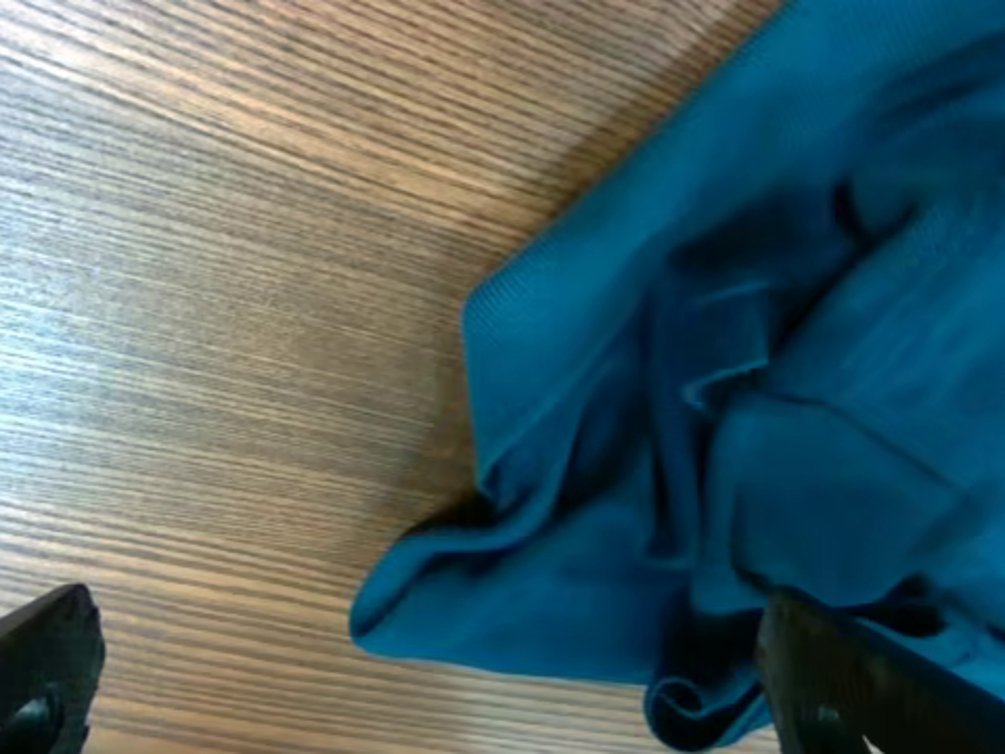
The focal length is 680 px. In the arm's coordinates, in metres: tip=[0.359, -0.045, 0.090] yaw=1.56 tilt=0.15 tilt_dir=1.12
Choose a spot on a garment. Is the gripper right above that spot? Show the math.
Garment: pixel (784, 344)
Where the gripper would land: (382, 313)
Gap right in the picture ≈ 0.102 m
Gap up in the picture ≈ -0.001 m
Picture right, in the arm's axes = (cos(yaw), sin(yaw)) = (cos(1.56), sin(1.56)) = (0.011, 1.000)
Picture up, in the arm's axes = (-sin(yaw), cos(yaw)) = (-1.000, 0.011)
Move = gap right * picture right + gap up * picture up = 0.102 * (0.011, 1.000) + (-0.001) * (-1.000, 0.011) = (0.002, 0.102) m
New position = tip + move = (0.359, -0.045) + (0.002, 0.102) = (0.361, 0.057) m
Distance to move = sqrt(0.002^2 + 0.102^2) = 0.102 m
Lined up (within 0.02 m)? 0.102 >= 0.02, so no
